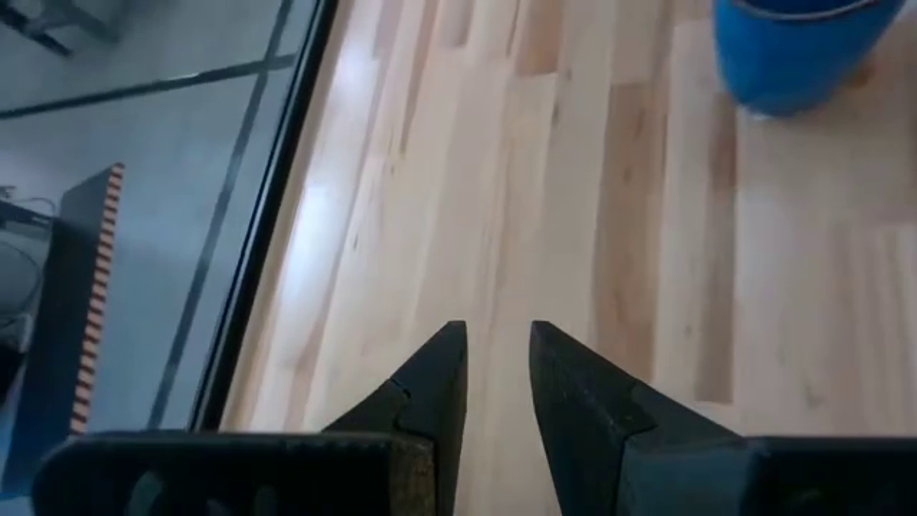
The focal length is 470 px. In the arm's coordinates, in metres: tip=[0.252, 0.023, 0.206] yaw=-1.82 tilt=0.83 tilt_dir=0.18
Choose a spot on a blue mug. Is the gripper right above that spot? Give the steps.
Blue mug: pixel (795, 52)
Going straight down, the gripper lands at: (622, 411)
Error right in the picture ≈ 0.118 m
Error up in the picture ≈ 0.164 m
Picture right, in the arm's axes = (cos(yaw), sin(yaw)) = (cos(-1.82), sin(-1.82)) = (-0.247, -0.969)
Picture up, in the arm's axes = (-sin(yaw), cos(yaw)) = (0.969, -0.247)
Move = error right × picture right + error up × picture up = 0.118 × (-0.247, -0.969) + 0.164 × (0.969, -0.247) = (0.130, -0.155) m
New position = tip + move = (0.252, 0.023) + (0.130, -0.155) = (0.382, -0.132) m
Length of the move = √(0.130² + (-0.155)²) = 0.202 m
Lined up (within 0.02 m)? 0.202 ≥ 0.02, so no
